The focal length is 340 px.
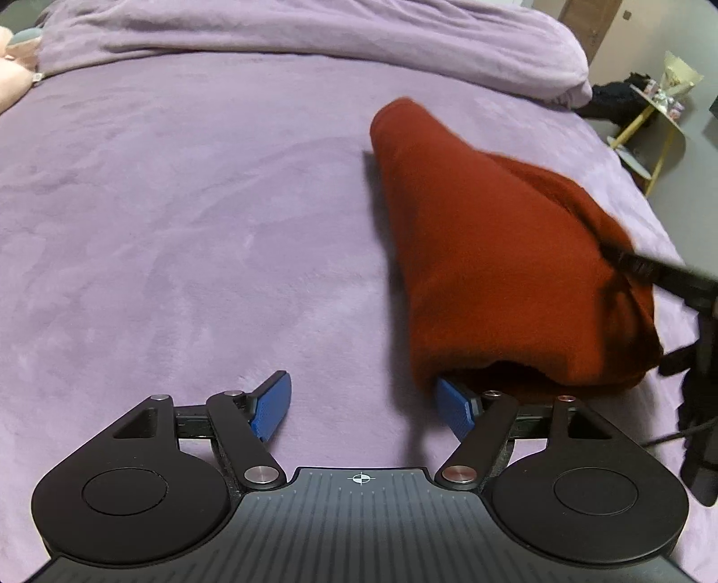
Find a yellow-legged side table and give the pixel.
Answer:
(651, 125)

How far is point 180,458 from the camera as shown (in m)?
0.06

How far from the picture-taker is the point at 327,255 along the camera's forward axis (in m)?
0.23

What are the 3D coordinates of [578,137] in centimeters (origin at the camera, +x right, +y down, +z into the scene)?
(45.6, -33.6, 53.4)

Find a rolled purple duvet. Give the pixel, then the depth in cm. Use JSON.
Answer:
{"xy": [314, 39], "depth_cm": 45.7}

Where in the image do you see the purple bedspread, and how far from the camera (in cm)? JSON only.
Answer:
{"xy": [179, 224], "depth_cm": 22.1}

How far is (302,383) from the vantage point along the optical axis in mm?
172

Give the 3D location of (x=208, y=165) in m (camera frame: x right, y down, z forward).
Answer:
(-0.137, -0.119, 0.264)

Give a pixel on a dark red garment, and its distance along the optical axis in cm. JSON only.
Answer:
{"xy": [488, 251], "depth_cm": 14.0}

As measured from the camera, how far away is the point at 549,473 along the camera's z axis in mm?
56

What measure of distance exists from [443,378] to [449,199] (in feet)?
0.30

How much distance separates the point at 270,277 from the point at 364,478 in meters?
0.17

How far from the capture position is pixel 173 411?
8.3cm

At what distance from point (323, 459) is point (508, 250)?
5.19 inches

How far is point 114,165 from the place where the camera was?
245 mm

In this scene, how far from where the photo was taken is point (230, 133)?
0.973 ft

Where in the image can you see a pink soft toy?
[14, 66]

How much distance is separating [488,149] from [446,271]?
32.5 centimetres

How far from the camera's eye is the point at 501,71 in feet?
1.72

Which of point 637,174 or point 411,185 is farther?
point 637,174

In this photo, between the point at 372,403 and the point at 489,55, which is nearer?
the point at 372,403

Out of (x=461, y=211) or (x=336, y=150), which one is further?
(x=336, y=150)
